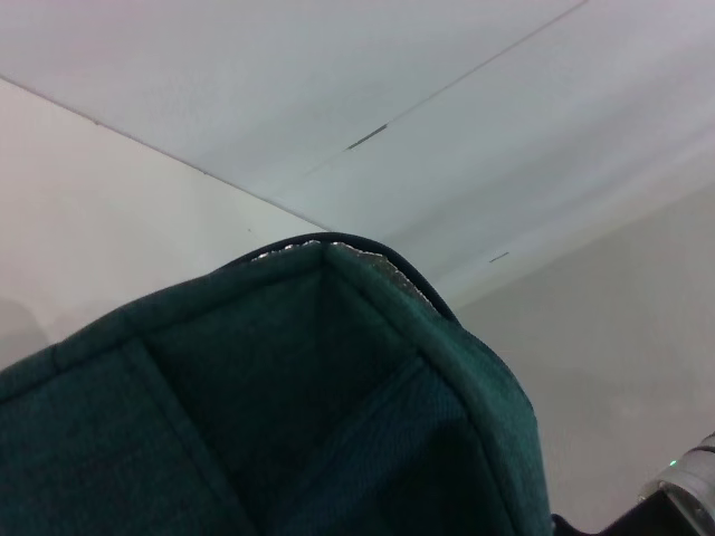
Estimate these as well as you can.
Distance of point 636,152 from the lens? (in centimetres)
about 104.5 cm
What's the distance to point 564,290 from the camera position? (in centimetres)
about 161.4 cm
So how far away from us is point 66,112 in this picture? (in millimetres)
about 450 mm
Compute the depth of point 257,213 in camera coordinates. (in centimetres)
about 66.3 cm
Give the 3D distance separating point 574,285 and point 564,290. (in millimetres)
about 26 mm
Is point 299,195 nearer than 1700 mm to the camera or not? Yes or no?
yes
